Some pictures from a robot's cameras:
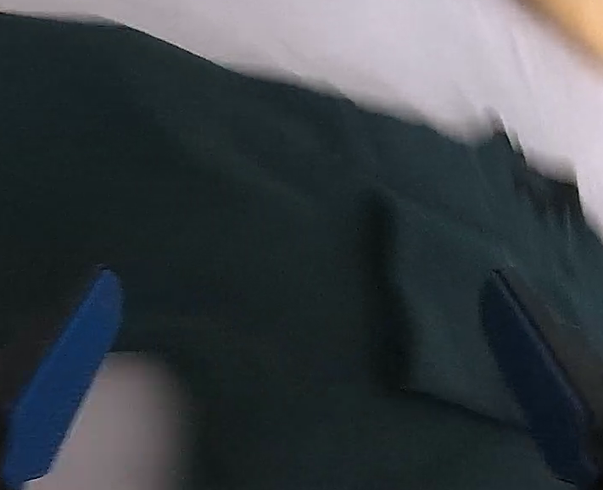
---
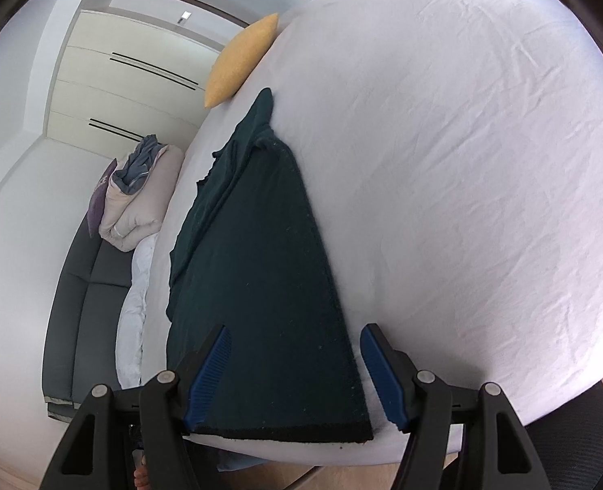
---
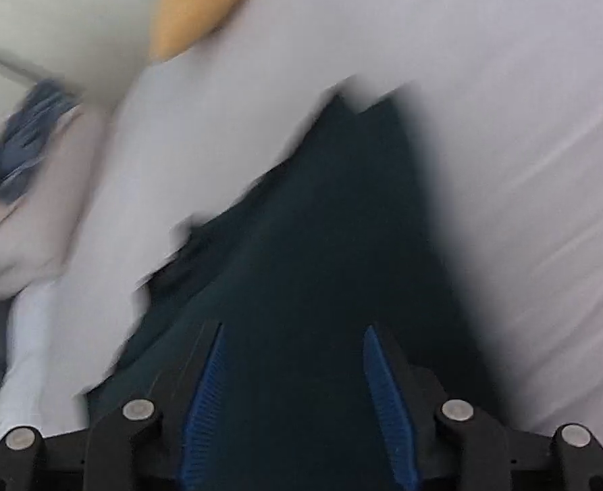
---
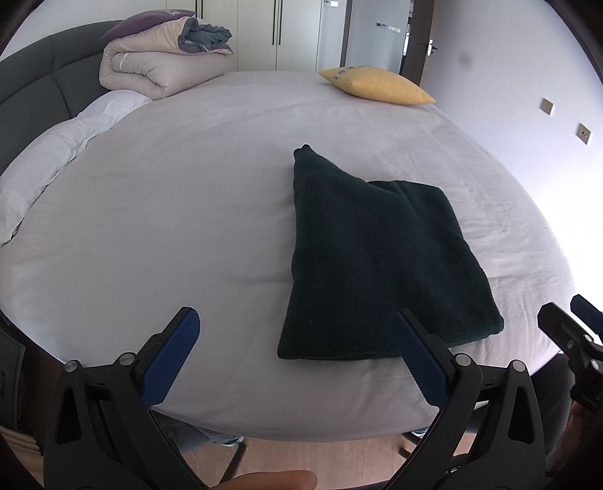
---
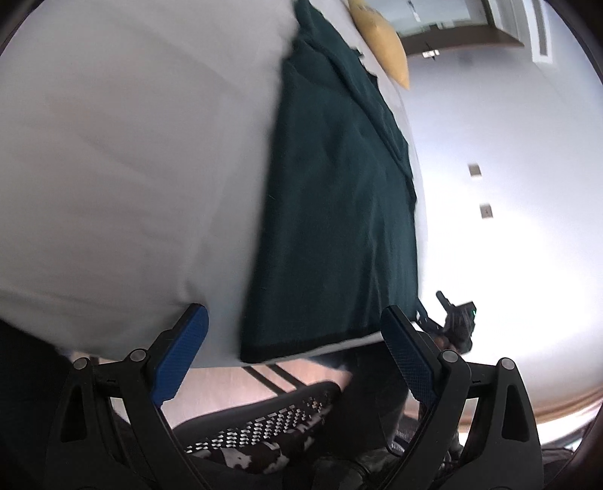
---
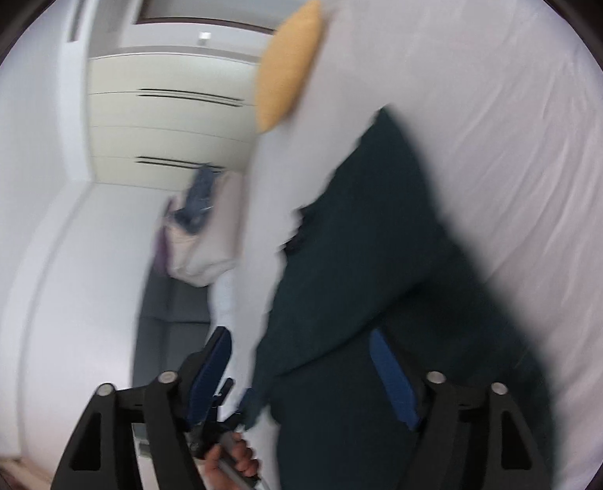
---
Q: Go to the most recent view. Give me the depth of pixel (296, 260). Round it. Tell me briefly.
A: About 38 cm.
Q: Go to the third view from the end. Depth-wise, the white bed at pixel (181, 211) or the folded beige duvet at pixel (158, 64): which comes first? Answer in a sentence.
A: The white bed is the nearer one.
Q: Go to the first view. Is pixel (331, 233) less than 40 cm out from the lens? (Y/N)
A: Y
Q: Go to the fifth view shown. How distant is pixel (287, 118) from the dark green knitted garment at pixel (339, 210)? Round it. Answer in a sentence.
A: The distance is about 10 cm.
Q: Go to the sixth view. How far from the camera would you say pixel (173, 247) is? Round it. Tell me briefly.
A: Around 124 cm.
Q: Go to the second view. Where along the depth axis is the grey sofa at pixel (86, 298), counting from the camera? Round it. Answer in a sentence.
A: It's 114 cm away.
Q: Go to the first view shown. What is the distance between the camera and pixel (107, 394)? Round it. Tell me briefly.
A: 17 cm, roughly.
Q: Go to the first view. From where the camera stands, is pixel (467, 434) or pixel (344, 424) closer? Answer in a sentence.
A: The nearer one is pixel (344, 424).
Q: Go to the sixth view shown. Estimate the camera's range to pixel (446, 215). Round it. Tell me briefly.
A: 14 cm from the camera.
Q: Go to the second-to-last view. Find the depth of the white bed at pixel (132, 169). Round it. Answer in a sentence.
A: That's 9 cm.
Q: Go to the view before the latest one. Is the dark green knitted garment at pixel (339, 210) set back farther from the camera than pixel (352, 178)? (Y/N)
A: N
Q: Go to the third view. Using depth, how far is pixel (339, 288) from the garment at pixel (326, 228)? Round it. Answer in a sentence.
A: The distance is about 3 cm.
